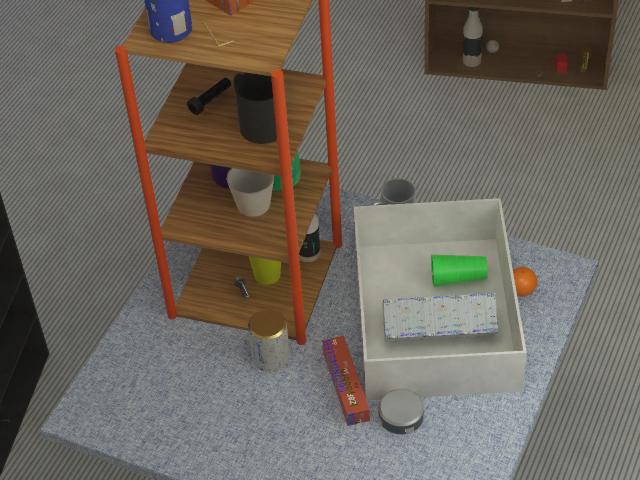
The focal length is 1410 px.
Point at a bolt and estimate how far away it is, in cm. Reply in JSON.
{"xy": [207, 96], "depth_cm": 256.9}
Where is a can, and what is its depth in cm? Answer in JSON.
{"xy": [401, 411], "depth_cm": 262.9}
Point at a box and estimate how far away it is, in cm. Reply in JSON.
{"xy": [346, 380], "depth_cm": 267.9}
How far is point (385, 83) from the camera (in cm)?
455.2
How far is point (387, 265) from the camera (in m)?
2.92
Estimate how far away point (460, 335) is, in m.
2.74
